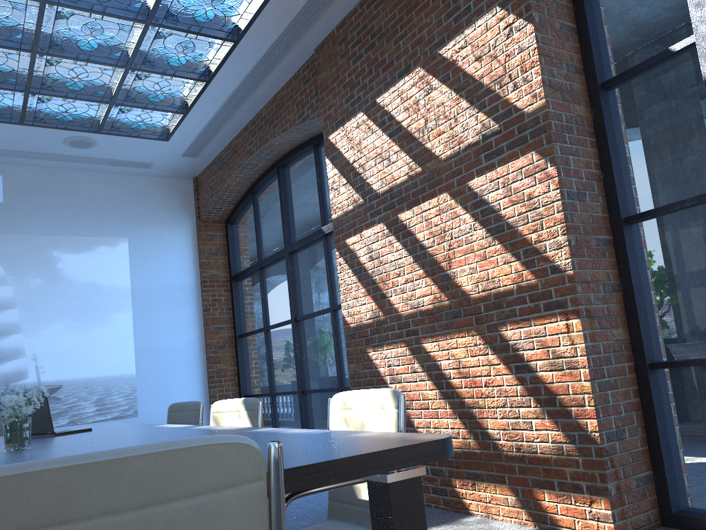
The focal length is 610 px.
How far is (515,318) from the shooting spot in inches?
144

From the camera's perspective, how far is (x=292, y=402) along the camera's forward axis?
286 inches

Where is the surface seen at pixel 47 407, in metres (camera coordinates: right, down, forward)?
(-1.89, 0.73, 3.78)

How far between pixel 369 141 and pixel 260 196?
3280 millimetres

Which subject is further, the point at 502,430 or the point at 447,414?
the point at 447,414

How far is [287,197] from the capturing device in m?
7.27

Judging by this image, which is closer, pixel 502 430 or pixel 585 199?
pixel 585 199

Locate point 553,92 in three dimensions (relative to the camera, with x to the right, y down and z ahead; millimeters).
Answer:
(1145, -1119, 3481)

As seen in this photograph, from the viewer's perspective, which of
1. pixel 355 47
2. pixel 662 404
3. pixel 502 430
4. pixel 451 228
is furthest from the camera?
pixel 355 47

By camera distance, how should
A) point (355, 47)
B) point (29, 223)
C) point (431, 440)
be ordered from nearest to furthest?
point (431, 440), point (355, 47), point (29, 223)

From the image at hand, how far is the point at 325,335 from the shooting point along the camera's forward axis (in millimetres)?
6573

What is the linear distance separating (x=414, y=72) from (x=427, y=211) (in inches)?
40.5

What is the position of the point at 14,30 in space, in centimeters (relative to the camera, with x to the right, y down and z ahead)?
(-272, -209, 492)

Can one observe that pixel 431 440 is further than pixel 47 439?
No

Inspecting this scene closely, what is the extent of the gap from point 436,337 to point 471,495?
3.51 ft

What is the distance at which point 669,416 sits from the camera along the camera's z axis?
3.35m

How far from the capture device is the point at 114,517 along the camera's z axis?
794 mm

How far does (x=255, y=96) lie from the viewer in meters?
6.46

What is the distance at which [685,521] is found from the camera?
3.20m

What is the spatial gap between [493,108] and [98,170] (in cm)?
601

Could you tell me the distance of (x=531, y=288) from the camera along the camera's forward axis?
3.54 meters

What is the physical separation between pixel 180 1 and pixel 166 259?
165 inches

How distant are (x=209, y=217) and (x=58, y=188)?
1.92 metres
